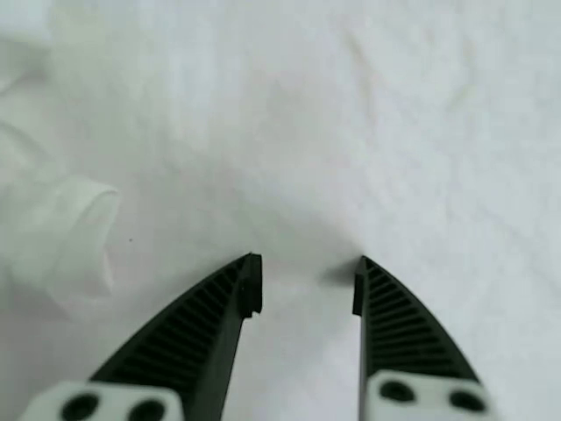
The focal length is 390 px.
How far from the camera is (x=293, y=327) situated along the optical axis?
0.151m

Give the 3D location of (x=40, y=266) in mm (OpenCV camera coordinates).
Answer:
(-83, 19, 138)

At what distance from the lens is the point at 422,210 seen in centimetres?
14.0

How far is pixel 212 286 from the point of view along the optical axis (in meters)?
0.114

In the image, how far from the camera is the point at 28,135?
0.438 ft

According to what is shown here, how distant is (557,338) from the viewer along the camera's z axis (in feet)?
0.485

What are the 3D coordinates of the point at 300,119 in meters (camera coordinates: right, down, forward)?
(0.007, -0.031, 0.135)

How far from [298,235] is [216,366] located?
0.197ft

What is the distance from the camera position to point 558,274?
0.142 meters

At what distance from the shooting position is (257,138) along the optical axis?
0.448 ft

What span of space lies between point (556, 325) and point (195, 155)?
0.146 meters

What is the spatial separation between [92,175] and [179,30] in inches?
2.33

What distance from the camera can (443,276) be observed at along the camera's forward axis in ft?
0.475

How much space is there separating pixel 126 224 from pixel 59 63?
5.8 cm

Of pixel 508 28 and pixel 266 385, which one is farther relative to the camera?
pixel 266 385

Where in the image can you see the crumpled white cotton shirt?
(61,238)
